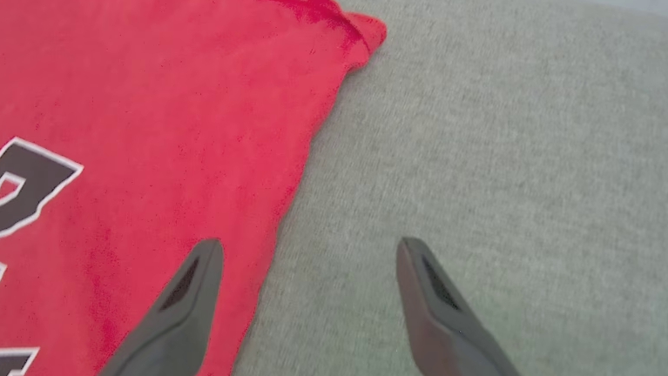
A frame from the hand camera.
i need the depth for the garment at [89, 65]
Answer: 0.231 m or so.
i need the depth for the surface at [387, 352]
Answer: 0.170 m or so.
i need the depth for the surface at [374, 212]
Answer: 0.194 m or so.
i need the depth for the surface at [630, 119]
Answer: 0.222 m or so.
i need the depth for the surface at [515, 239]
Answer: 0.191 m or so.
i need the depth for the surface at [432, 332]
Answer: 0.086 m or so.
